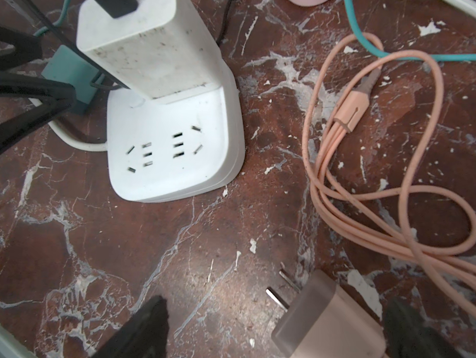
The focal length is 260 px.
Would shifting the gripper to the right, as the camera sees it, shrink its sideways misalignment with the white rectangular charger at column 148, row 40?
no

To widen the gap between the white rectangular charger at column 148, row 40 and the loose dusty-pink plug at column 329, row 330 by nudging only the loose dusty-pink plug at column 329, row 330, which side of the loose dusty-pink plug at column 329, row 330 do you touch, right or left, in the camera's view?
left

Which side edge of the image is the white square socket block at column 172, row 158 not nearer to than the loose dusty-pink plug at column 329, row 330, left or right?
right

